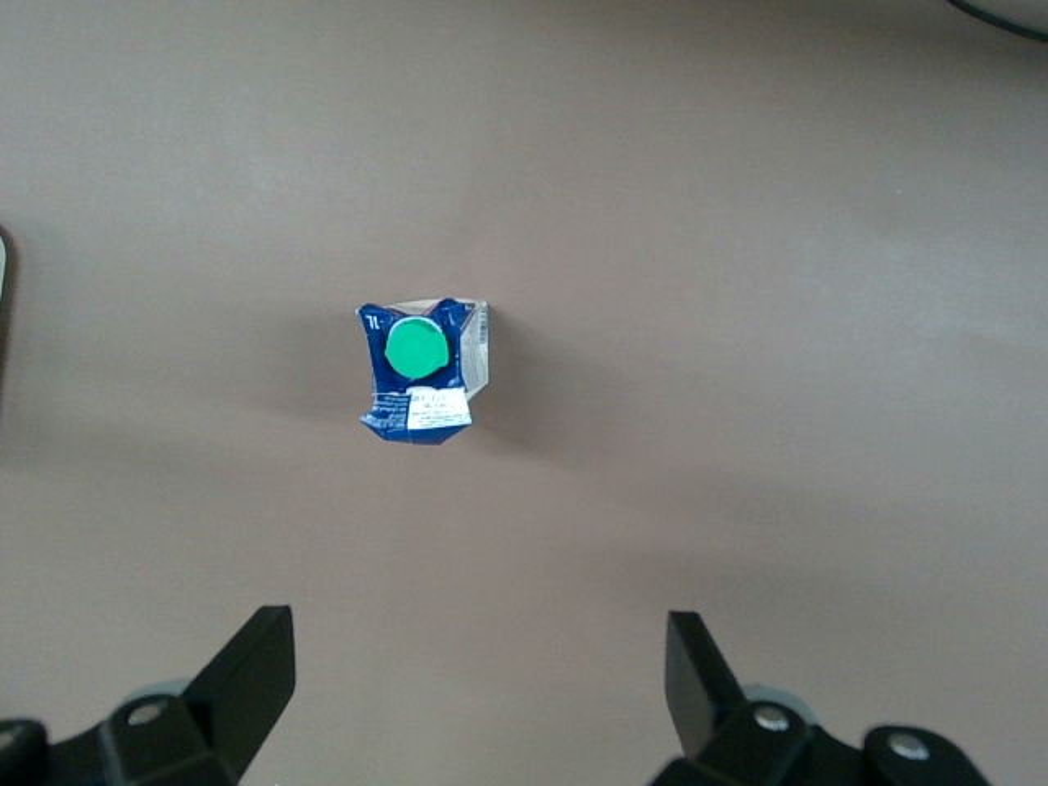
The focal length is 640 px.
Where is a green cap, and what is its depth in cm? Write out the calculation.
Location: (416, 344)
Opposite edges: (400, 319), (431, 373)
Size in pixels = sqrt((431 - 400)^2 + (373 - 319)^2) = 62 px
Actual size: about 3.4 cm
Distance = focal length * actual size / size in pixels = 640 * 3.4 / 62 = 35.1 cm
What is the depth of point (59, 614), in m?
0.58
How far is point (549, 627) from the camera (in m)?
0.58
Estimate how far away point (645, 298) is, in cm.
54.1
